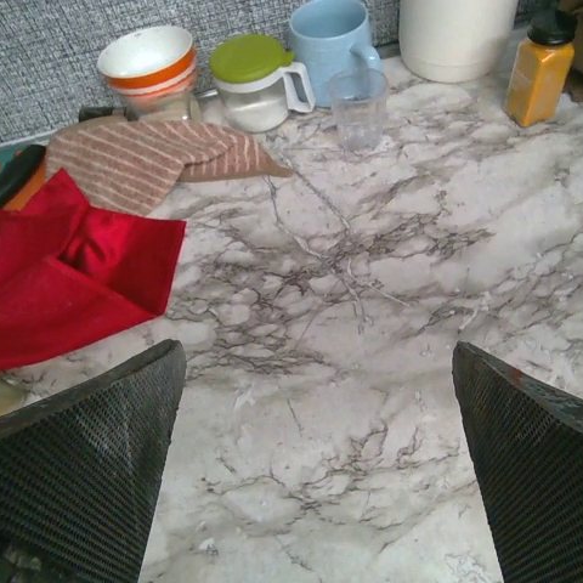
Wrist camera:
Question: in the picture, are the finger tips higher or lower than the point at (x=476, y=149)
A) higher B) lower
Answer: B

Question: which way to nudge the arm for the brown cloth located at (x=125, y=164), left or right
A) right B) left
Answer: B

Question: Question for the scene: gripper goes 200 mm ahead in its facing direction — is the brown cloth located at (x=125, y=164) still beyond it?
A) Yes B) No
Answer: A

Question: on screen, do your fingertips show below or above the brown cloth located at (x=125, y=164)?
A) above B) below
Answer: B

